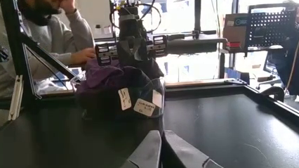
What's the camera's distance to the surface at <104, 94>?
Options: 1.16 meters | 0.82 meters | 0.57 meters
0.57 meters
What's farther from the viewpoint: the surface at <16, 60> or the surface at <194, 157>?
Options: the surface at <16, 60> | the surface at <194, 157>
the surface at <16, 60>
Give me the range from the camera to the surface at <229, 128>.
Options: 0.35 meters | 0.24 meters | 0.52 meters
0.52 meters
